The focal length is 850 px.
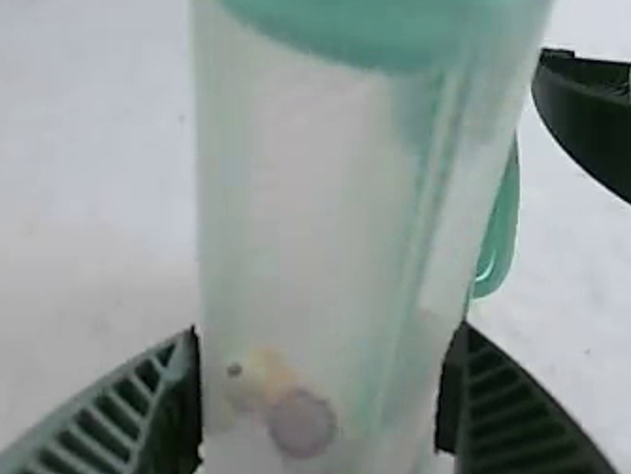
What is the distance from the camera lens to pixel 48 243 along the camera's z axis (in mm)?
307

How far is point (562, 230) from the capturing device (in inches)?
12.12

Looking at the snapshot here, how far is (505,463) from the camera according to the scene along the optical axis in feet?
0.33

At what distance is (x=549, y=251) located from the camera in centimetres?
30.2

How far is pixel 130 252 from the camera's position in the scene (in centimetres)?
30.4

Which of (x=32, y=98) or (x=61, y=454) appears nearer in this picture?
(x=61, y=454)

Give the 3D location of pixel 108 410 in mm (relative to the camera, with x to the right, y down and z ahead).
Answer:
(-27, 23, 112)

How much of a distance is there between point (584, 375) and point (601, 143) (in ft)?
0.35

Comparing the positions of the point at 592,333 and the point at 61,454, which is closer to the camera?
the point at 61,454

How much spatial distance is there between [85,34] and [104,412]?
31.6 cm

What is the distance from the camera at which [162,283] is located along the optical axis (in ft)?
0.97

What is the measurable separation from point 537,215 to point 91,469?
0.792 feet

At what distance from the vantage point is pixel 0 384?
26.8 cm

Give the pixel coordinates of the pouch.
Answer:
(373,130)

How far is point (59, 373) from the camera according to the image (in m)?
0.27

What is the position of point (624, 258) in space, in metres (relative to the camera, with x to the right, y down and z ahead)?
(0.104, 0.007, 0.299)

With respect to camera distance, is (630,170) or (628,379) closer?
(630,170)

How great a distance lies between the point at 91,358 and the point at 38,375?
17mm
